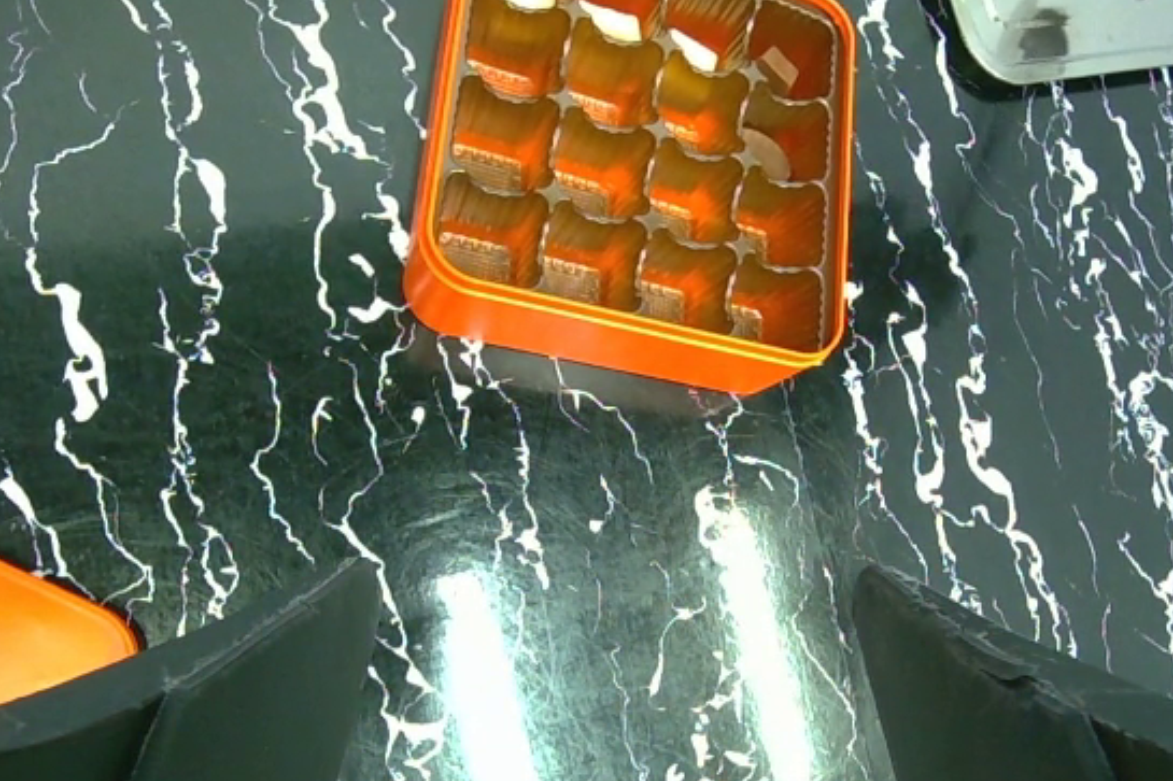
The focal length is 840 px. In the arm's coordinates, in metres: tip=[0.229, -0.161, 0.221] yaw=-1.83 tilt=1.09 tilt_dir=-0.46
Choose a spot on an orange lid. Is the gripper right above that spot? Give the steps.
Orange lid: at (13, 635)
Where the gripper would land: (433, 616)
Error right in the picture ≈ -0.143 m
Error up in the picture ≈ -0.011 m
Picture right, in the arm's axes = (cos(yaw), sin(yaw)) = (cos(-1.83), sin(-1.83)) = (-0.256, -0.967)
Picture up, in the arm's axes = (-sin(yaw), cos(yaw)) = (0.967, -0.256)
Move = error right * picture right + error up * picture up = -0.143 * (-0.256, -0.967) + (-0.011) * (0.967, -0.256) = (0.026, 0.141) m
Target = tip + move = (0.229, -0.161) + (0.026, 0.141) = (0.255, -0.020) m
Distance to move = sqrt(0.026^2 + 0.141^2) = 0.143 m
Lined up (within 0.02 m)? 0.143 >= 0.02, so no
